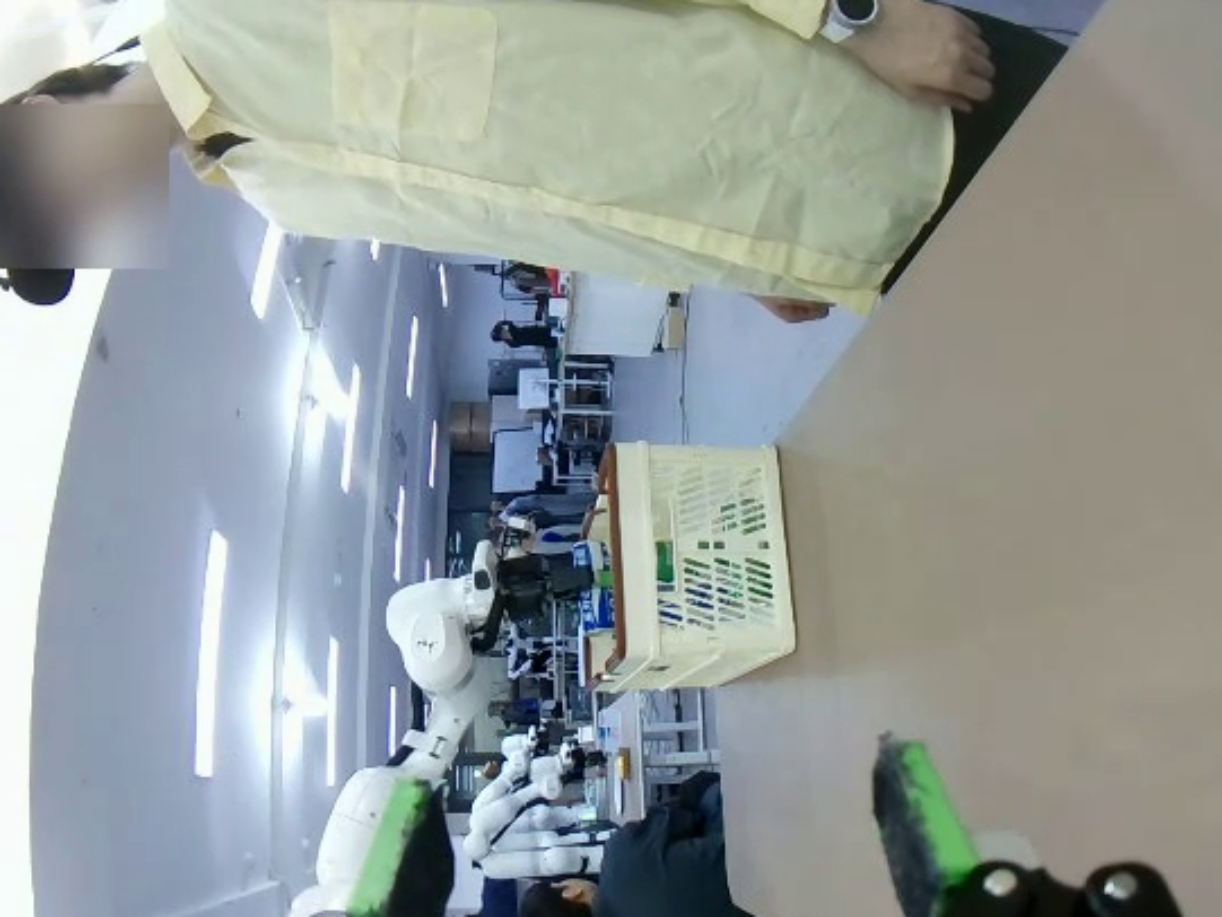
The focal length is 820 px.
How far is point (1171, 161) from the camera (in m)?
0.298
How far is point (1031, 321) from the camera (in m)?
0.436
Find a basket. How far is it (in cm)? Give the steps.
Pixel: (694, 561)
Opposite edges: (622, 566), (789, 569)
Apparent size = sqrt((789 - 622)^2 + (569 - 566)^2) = 167 px
Actual size: about 17.7 cm
Depth = focal length * actual size / apparent size = 820 * 17.7 / 167 = 86.9 cm
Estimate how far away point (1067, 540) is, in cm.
41.3
